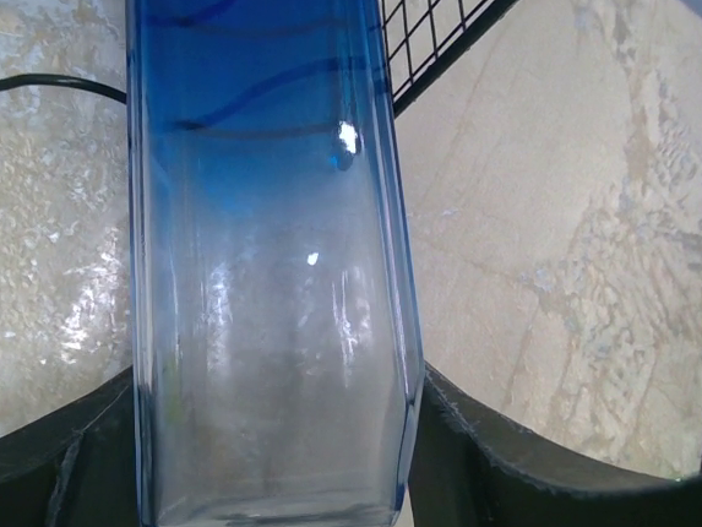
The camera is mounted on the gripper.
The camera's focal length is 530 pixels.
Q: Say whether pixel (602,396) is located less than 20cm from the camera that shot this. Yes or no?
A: no
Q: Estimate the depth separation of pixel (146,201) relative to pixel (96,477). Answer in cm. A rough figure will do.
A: about 2cm
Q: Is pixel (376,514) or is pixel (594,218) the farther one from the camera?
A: pixel (594,218)
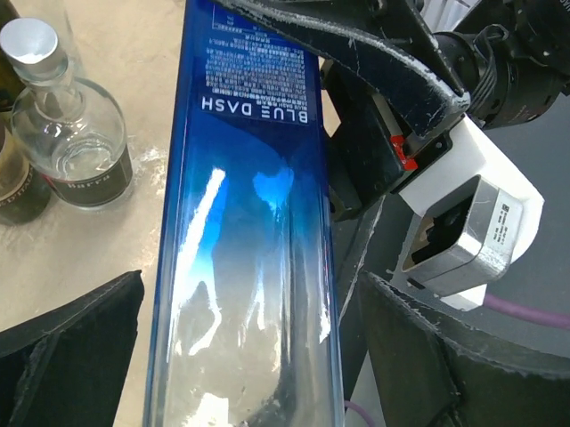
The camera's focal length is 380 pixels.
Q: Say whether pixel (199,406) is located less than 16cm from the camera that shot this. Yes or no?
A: yes
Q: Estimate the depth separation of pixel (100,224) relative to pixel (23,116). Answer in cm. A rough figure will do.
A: about 14cm
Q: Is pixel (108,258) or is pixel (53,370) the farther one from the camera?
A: pixel (108,258)
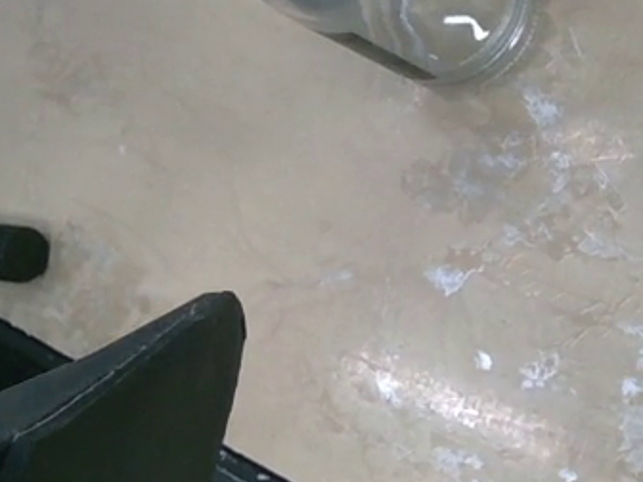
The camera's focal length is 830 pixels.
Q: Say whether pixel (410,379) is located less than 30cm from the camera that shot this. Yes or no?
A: no
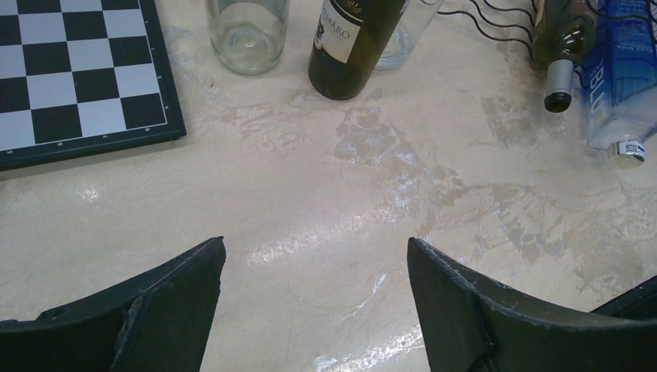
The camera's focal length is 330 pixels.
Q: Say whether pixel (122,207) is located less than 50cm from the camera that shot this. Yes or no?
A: yes
